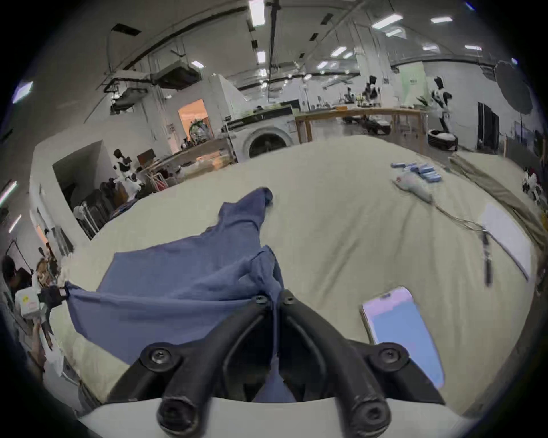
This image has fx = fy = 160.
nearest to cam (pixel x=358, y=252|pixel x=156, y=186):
pixel x=358, y=252
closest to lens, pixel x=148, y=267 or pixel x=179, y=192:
pixel x=148, y=267
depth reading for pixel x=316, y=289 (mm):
208
